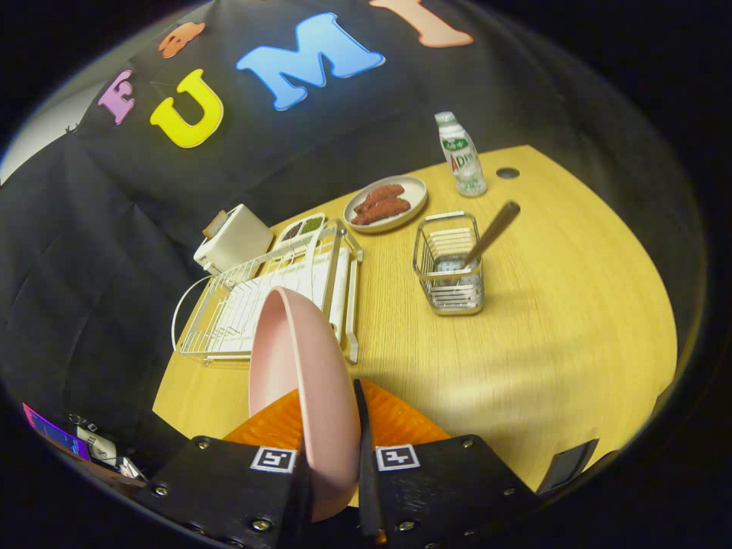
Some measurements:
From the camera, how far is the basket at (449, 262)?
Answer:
Depth: 0.341 meters.
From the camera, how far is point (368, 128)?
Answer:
Depth: 0.565 meters.
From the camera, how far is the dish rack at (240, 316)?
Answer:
Depth: 0.510 meters.
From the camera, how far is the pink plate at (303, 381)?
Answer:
Depth: 0.087 meters.
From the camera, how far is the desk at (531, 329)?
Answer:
Depth: 0.234 meters.
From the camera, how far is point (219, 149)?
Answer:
Depth: 0.601 meters.
